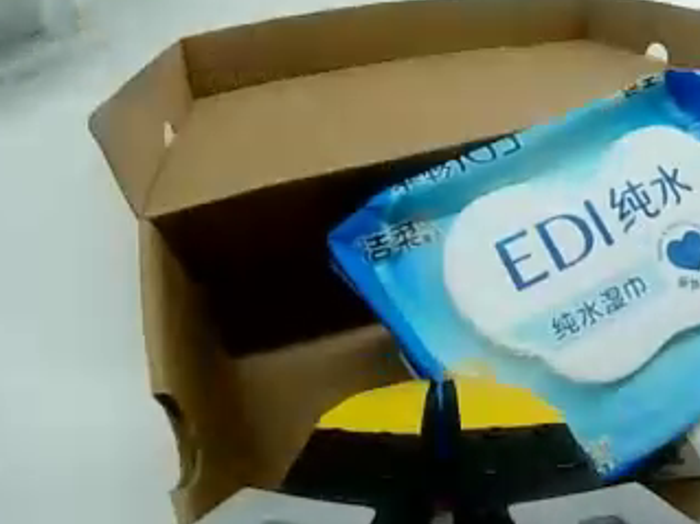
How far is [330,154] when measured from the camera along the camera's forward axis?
0.170m

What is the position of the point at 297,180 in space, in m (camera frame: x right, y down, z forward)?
(-0.018, -0.027, 0.158)

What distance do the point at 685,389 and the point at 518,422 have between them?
0.242ft

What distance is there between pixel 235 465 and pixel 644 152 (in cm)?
19.1

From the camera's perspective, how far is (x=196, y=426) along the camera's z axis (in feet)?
0.461

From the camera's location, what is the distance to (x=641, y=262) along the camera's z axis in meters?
0.124

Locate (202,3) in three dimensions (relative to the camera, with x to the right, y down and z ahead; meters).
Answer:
(-0.147, -0.227, 0.366)

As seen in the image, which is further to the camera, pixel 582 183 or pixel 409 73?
pixel 409 73

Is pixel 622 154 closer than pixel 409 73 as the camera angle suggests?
Yes

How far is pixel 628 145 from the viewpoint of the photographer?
137 millimetres

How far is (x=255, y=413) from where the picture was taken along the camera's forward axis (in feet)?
0.677

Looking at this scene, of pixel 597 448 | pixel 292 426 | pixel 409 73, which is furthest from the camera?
pixel 409 73

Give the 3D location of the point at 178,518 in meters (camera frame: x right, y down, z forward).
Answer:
(-0.051, 0.074, 0.111)

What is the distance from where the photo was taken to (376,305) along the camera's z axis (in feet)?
0.461

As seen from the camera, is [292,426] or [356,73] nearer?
[292,426]

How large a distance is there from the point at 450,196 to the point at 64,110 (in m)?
0.331

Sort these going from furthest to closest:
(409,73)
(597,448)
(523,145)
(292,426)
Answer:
(409,73), (292,426), (523,145), (597,448)

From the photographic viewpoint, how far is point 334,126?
0.193m

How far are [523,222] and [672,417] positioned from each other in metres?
0.081

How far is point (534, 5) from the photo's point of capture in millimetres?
271

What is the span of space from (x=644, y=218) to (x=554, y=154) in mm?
38

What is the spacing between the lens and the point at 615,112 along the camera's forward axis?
13.9cm

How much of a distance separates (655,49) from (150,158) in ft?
0.990
